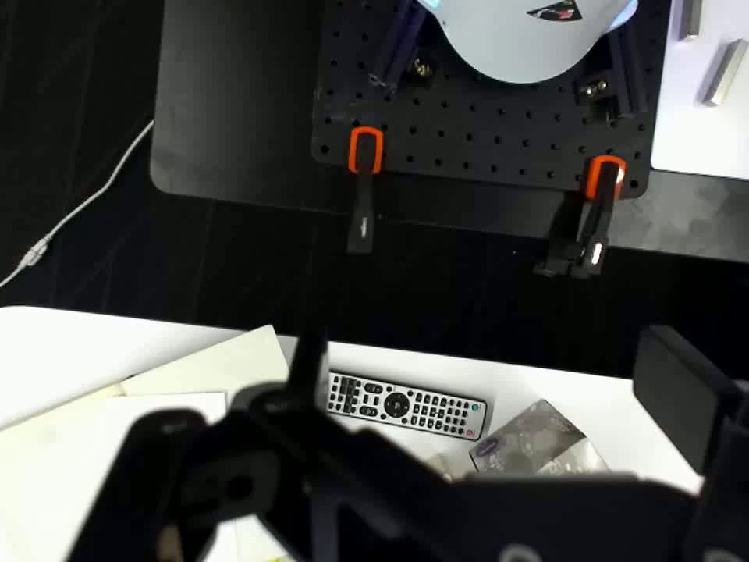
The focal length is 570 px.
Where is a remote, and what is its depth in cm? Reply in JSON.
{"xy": [418, 408], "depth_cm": 67.2}
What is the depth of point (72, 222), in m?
1.416
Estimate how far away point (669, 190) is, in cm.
53.6
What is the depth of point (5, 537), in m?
0.670
